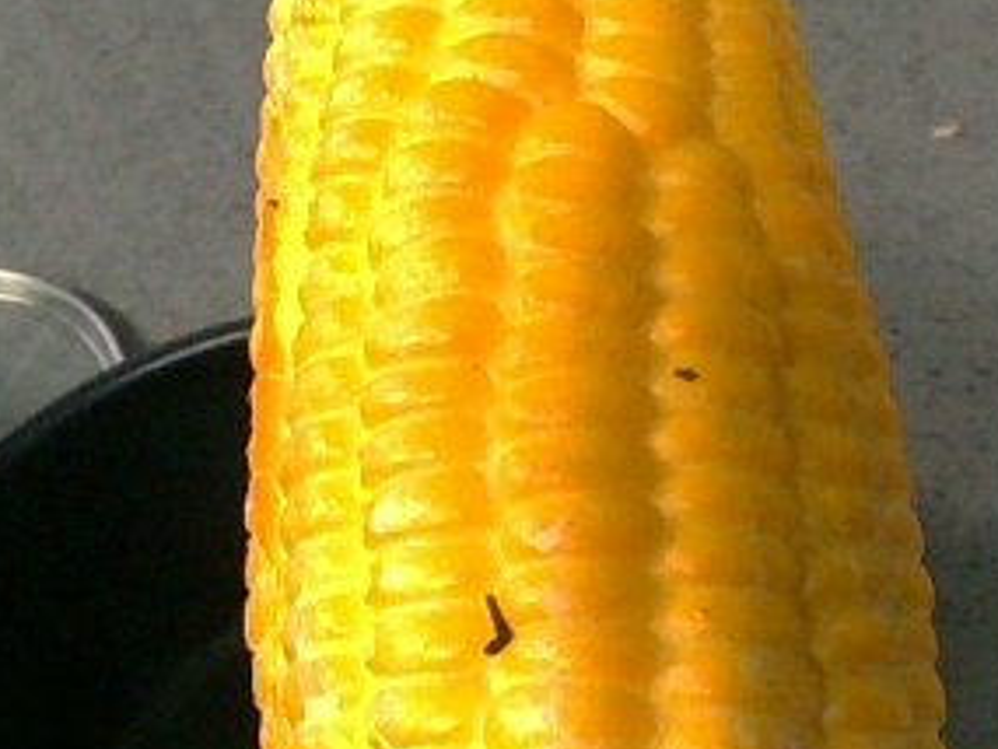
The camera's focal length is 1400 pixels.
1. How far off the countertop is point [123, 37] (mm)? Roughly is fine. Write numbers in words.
Zero millimetres.
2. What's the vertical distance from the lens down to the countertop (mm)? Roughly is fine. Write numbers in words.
Two hundred seventy-two millimetres.
